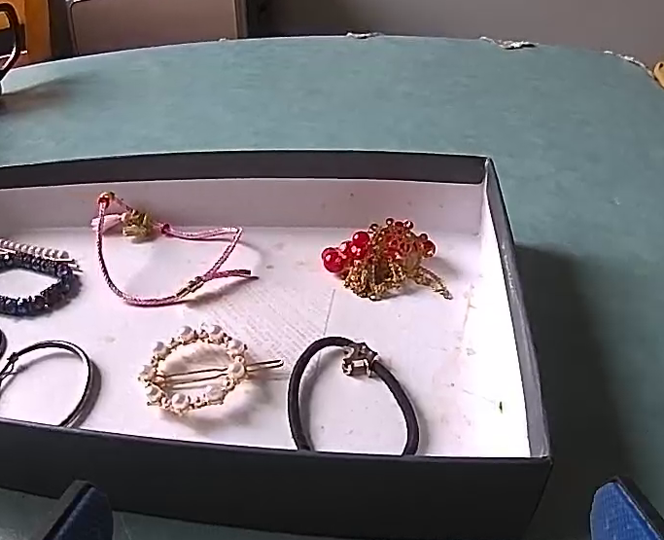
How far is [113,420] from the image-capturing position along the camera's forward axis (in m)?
0.196

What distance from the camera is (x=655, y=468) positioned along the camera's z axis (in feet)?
0.558

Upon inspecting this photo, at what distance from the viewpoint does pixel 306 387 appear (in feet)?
0.676

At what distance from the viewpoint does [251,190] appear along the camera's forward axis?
0.942ft

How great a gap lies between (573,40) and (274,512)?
1537 mm

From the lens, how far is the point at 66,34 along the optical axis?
113.2cm

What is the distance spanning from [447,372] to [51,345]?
6.26 inches

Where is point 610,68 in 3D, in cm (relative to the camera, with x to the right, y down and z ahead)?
(28.8, -21.6, 55.5)

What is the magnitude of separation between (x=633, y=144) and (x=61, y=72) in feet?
1.908

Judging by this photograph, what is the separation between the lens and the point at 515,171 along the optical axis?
1.136 feet

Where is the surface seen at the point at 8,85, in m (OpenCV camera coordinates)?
(-0.373, -0.221, 0.599)

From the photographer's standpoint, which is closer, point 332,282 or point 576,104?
point 332,282

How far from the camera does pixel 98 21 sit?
3.654ft

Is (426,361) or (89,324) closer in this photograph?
(426,361)

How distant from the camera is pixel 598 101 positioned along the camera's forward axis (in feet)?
1.509

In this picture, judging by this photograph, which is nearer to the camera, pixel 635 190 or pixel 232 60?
pixel 635 190

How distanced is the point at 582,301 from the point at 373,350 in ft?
0.322
